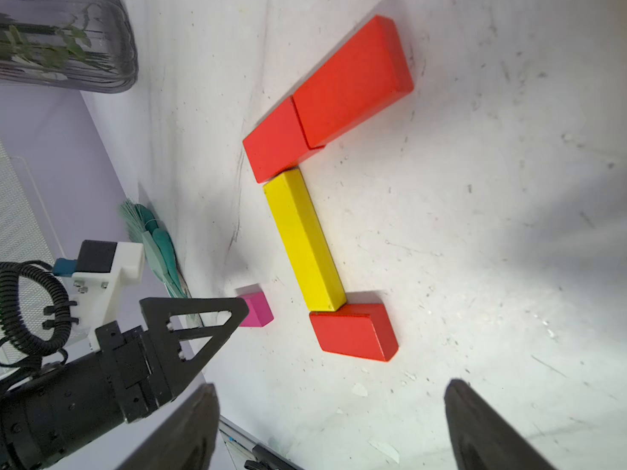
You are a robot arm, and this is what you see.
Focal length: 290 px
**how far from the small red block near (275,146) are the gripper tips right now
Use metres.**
Approximately 0.133 m.

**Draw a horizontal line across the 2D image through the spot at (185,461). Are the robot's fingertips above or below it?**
The robot's fingertips appear above the spot at (185,461) in the 2D image.

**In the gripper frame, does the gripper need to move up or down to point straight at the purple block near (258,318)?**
To aim directly at the purple block near (258,318), the end effector must shift, in its own frame, down.

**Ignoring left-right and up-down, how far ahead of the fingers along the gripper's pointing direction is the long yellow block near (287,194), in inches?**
The long yellow block near (287,194): 4.4 in.

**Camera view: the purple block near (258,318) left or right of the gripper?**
For the purple block near (258,318), it's left.

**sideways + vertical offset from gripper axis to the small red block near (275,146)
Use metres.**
It's 0.034 m left and 0.054 m up in the gripper's frame.

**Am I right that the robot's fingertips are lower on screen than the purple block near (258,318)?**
Yes.

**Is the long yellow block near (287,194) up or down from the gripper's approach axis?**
Shift up.

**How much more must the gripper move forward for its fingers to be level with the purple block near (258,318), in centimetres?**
It's 14.6 cm.

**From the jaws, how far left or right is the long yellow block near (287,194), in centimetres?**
It comes to 2.8 cm left.

